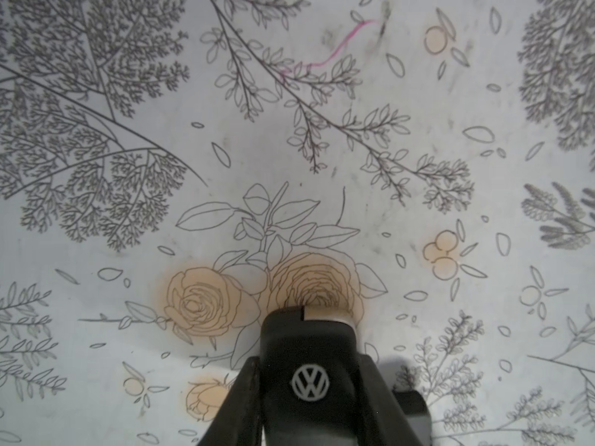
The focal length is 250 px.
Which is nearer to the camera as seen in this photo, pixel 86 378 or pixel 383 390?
pixel 383 390

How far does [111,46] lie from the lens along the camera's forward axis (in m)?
0.080

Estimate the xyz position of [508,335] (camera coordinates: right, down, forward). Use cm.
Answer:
(8.5, 4.2, 9.7)

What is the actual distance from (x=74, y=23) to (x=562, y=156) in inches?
6.44

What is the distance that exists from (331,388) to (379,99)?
0.287 feet

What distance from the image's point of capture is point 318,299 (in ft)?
0.310

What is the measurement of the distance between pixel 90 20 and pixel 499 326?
0.566 ft

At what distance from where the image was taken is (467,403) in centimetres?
10.3

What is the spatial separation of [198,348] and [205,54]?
9.7 cm

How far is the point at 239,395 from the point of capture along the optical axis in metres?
0.072

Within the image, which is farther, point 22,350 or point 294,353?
point 22,350

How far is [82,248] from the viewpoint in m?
0.091

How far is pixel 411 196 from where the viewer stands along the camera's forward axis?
0.287 ft

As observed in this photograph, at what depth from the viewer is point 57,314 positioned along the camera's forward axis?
0.096 m

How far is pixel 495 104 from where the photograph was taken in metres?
0.082

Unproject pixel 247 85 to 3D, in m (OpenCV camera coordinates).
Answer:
(-0.016, -0.041, 0.081)
